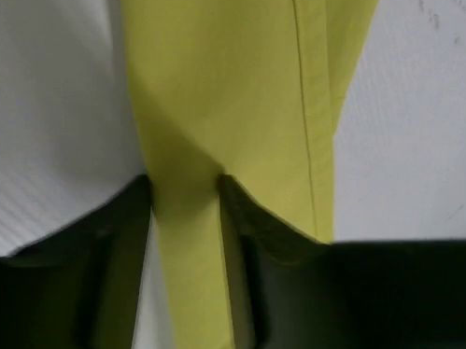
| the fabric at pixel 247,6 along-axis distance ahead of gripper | 0.032 m. |
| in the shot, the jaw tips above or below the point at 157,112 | Below. |
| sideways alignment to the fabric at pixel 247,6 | Right 0.023 m. |
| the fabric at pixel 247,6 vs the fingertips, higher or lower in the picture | Higher. |
